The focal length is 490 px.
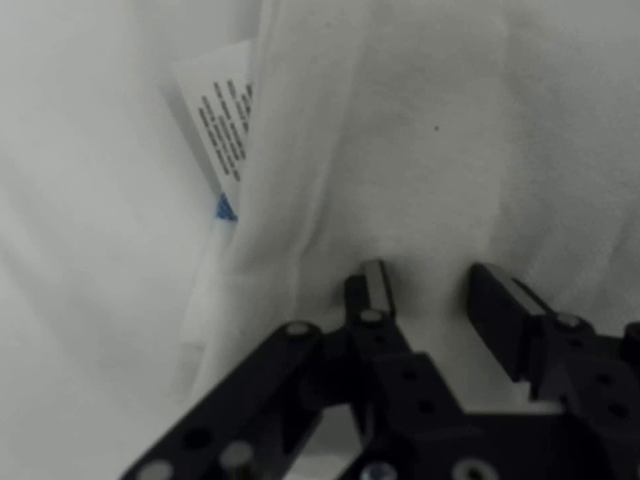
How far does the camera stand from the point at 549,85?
0.481 feet

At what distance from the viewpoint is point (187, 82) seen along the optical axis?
160 millimetres

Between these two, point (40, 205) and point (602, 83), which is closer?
point (602, 83)

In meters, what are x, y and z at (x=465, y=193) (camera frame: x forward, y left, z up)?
(0.158, -0.048, 0.015)

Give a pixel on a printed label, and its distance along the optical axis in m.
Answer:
(221, 126), 0.165 m

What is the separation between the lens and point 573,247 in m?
0.161

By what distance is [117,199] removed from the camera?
0.180 m

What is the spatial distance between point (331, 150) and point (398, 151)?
0.071ft

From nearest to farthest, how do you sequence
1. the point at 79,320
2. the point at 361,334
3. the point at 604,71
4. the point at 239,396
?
the point at 239,396 → the point at 361,334 → the point at 604,71 → the point at 79,320

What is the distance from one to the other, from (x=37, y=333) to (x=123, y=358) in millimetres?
36

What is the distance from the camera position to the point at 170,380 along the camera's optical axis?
8.15 inches

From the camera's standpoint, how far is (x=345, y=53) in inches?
5.85

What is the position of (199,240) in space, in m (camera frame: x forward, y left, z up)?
(0.182, 0.044, 0.000)

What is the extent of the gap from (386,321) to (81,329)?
137mm

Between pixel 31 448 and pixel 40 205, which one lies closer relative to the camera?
pixel 40 205

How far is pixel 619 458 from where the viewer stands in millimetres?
73

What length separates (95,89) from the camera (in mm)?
166

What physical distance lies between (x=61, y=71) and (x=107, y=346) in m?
0.107
